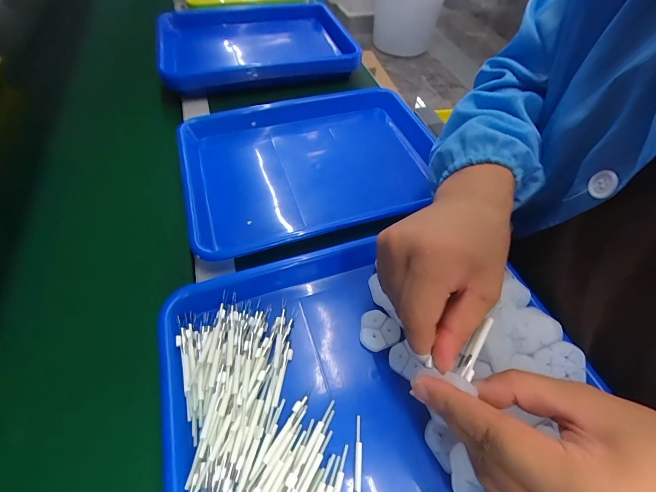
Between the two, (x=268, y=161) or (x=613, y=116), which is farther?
(x=268, y=161)

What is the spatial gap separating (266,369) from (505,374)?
0.175 m

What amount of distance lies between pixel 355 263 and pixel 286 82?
0.367m

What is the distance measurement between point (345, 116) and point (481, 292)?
0.381 meters

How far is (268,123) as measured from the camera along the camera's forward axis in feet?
1.502

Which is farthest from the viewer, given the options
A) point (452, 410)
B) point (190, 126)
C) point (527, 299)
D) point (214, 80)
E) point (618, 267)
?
point (214, 80)

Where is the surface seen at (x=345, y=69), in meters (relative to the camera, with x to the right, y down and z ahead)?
(0.030, -0.310, 0.540)

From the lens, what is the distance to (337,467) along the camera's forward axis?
0.227 meters

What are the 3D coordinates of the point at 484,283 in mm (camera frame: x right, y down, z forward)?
(102, 24, 201)

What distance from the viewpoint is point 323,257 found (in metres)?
0.310

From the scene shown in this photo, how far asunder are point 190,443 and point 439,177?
0.302 meters

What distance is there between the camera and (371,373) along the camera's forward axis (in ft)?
0.896

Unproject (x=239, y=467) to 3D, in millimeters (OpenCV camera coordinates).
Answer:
(-62, 154, 215)

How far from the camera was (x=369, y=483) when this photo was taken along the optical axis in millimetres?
228

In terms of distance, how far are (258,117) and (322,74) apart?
0.162 meters

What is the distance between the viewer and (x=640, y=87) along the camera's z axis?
189 millimetres

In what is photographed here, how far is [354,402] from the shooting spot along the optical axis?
0.257 meters

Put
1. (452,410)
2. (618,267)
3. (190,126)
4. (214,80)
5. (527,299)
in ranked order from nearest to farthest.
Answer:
(452,410), (618,267), (527,299), (190,126), (214,80)

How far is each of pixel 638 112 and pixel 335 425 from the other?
0.299 meters

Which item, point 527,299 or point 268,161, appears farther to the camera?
point 268,161

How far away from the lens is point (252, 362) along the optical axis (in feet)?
0.848

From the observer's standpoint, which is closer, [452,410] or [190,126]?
[452,410]

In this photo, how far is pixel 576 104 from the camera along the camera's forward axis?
0.235 metres
